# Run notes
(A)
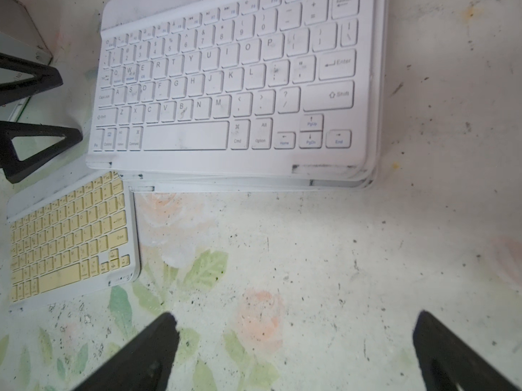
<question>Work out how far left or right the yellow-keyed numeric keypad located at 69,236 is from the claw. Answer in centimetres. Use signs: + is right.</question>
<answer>-27.7</answer>
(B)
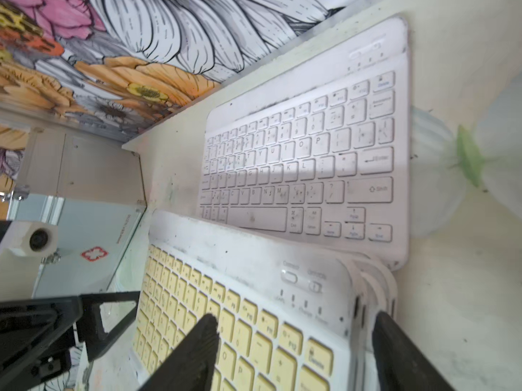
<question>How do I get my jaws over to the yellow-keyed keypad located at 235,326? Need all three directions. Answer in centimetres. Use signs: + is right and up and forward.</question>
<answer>-3.8, -5.4, 3.6</answer>
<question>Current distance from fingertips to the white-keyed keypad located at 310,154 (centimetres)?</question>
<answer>12.4</answer>
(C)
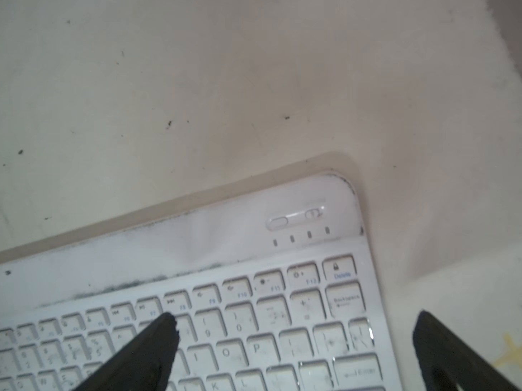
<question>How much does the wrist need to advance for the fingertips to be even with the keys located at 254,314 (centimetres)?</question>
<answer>2.7</answer>
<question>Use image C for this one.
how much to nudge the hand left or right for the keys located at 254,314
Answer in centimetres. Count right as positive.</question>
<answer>-2.3</answer>
